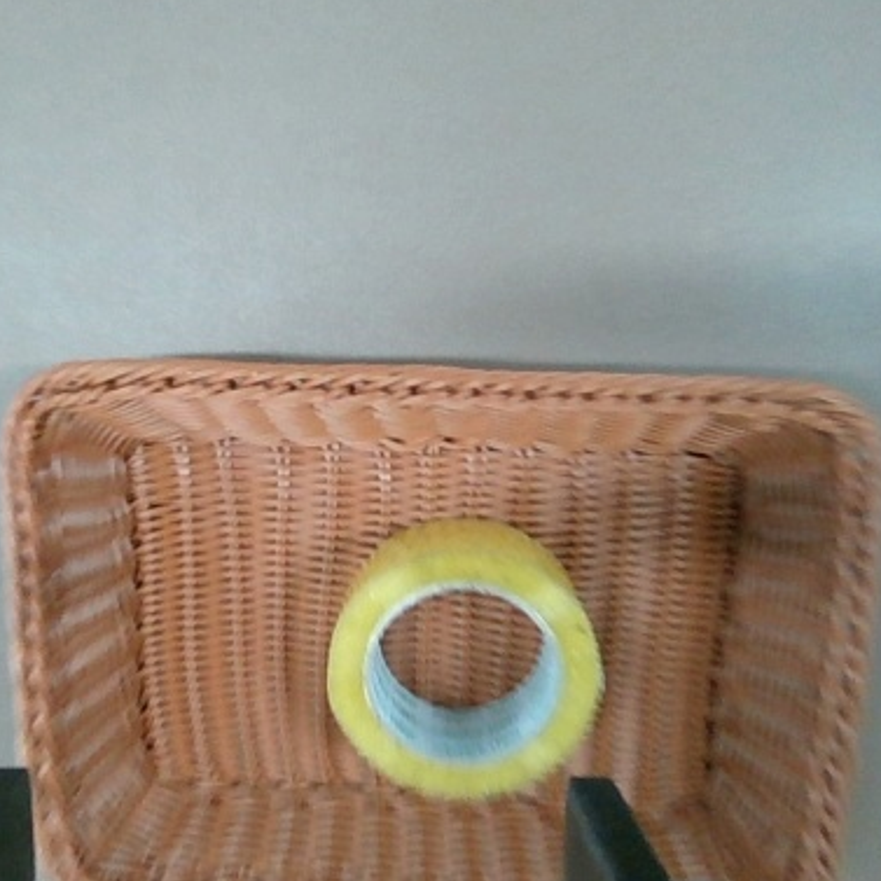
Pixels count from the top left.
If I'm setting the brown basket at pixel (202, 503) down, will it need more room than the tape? yes
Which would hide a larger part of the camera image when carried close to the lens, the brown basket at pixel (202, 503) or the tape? the brown basket
